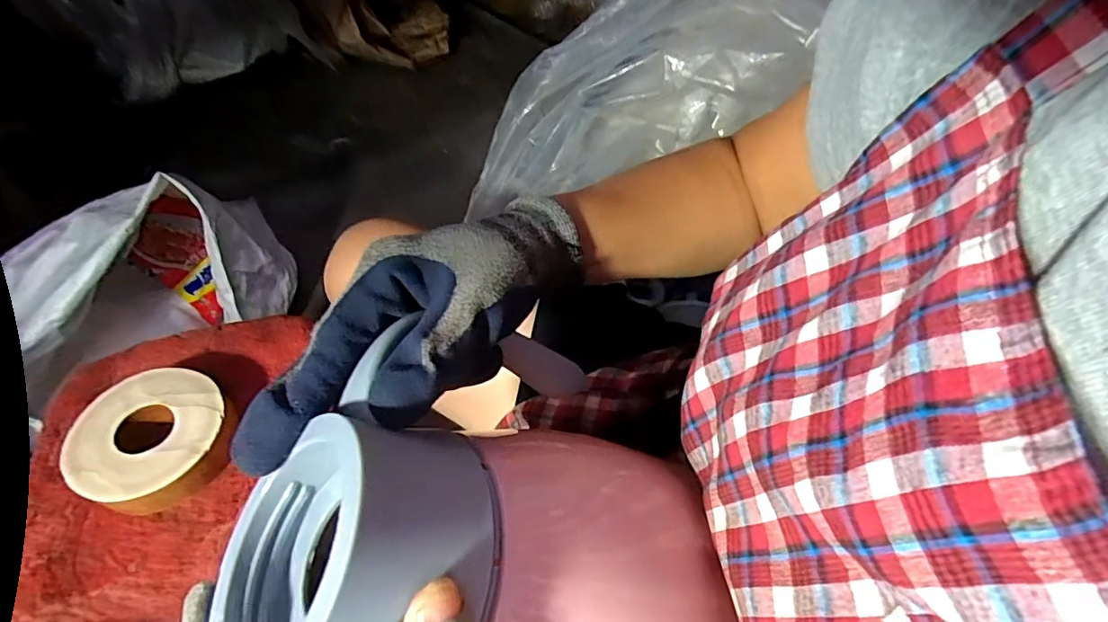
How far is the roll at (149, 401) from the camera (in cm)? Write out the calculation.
Edge pixels: (63, 439), (231, 438)
Actual size: about 12.0 cm
Size in pixels = sqrt((231 - 63)^2 + (439 - 438)^2) = 168 px
Focal length: about 520 px
Depth = focal length * actual size / size in pixels = 520 * 12.0 / 168 = 37.1 cm
